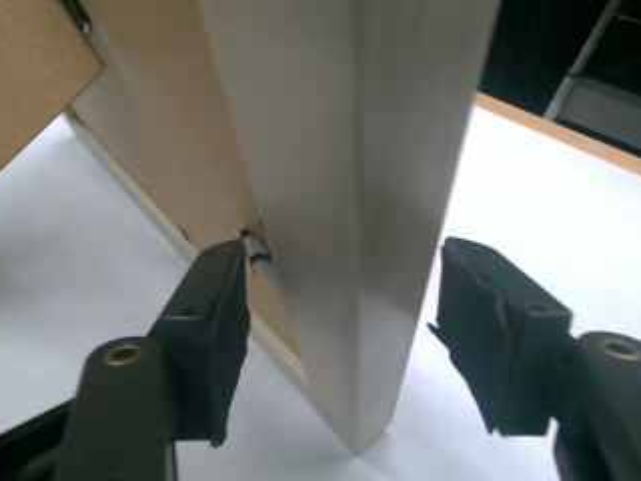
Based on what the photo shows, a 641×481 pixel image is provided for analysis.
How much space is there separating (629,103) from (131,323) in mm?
1717

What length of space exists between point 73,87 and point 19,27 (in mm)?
19

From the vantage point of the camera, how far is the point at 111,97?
0.523 ft

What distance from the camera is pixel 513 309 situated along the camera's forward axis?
0.242ft

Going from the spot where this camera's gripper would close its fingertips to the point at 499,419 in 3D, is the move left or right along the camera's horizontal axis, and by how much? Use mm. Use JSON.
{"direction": "right", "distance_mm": 26}

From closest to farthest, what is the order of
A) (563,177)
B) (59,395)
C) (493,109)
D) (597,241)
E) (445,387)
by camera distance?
(59,395), (445,387), (597,241), (563,177), (493,109)

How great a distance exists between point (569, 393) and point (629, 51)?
1697 mm

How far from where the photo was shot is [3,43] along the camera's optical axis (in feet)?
0.364

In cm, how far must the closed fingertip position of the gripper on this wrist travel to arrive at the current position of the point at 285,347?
6.2

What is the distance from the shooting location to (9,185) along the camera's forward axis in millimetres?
225

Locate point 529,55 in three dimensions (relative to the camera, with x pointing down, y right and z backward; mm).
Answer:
(-612, 690, -1449)

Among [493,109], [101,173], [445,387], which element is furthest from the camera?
[493,109]

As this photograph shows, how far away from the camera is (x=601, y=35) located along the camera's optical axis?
1342 mm

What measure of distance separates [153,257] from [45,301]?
4.8 cm

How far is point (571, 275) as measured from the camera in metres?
0.253

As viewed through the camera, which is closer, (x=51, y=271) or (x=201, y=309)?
(x=201, y=309)

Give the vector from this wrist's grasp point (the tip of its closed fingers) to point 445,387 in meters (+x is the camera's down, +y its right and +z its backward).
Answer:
(0.055, 0.046, -0.069)

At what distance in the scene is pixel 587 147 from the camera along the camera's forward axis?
42.6cm

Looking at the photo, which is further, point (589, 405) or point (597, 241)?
point (597, 241)

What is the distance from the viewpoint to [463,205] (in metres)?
0.286

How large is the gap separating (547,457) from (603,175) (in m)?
0.269

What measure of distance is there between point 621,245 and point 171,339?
1.011 ft

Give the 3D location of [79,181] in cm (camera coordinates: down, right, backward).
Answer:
(-3.3, -13.4, -23.6)

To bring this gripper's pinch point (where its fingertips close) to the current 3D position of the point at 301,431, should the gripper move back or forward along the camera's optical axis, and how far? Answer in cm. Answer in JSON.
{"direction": "forward", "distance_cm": 4.4}

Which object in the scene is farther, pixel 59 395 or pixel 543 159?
pixel 543 159

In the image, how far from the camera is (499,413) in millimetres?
77

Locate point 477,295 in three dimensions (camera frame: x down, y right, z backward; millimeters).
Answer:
(10, 30, -83)
